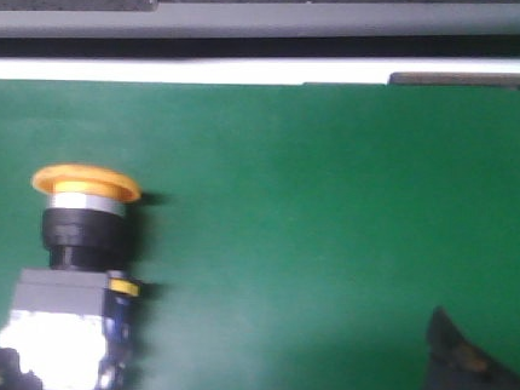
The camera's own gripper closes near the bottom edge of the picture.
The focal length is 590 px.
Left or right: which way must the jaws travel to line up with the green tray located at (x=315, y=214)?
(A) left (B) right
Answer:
(B)
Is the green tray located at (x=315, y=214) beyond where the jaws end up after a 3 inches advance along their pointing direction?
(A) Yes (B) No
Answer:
(A)
